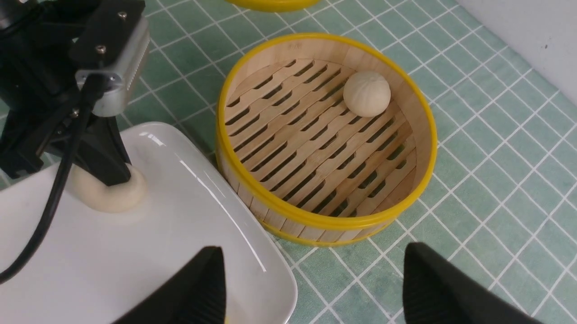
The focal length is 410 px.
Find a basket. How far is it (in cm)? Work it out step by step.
Location: (327, 169)
Edges: (251, 50), (394, 219)
Size in pixels = √((394 - 251)² + (219 - 50)²) = 221 px
Real size ≈ 22.3 cm
Depth = focal length × real size / size in pixels = 410 × 22.3 / 221 = 41.4 cm
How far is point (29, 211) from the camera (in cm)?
36.4
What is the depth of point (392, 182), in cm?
42.2
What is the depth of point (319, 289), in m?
0.391
